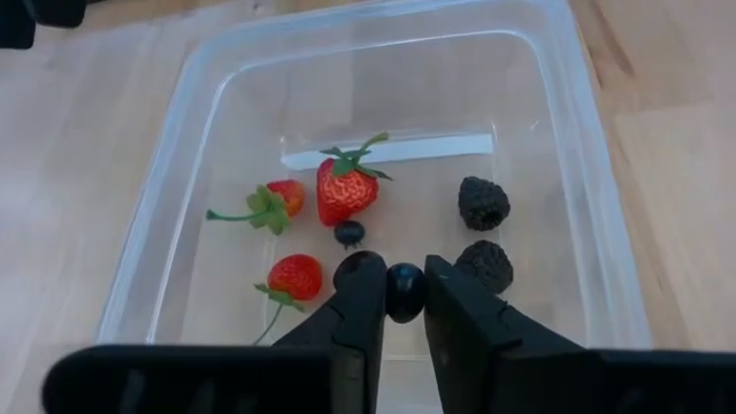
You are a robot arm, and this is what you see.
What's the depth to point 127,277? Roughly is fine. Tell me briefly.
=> 13 cm.
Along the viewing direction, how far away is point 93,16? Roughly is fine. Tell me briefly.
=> Maybe 35 cm.
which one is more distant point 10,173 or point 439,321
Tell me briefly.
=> Point 10,173 lies farther out.
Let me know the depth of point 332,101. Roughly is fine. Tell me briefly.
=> Maybe 21 cm.
